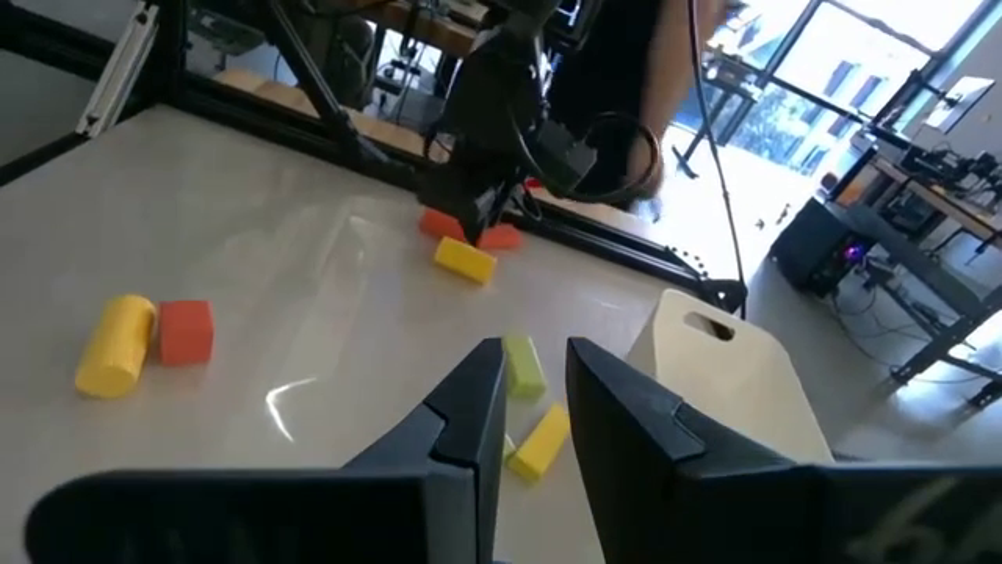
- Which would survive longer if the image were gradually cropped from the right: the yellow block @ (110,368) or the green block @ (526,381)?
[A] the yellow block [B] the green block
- [A]
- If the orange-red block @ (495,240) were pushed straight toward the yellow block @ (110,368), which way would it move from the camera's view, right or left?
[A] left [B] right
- [A]
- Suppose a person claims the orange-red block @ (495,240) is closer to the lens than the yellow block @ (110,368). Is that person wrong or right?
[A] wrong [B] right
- [A]
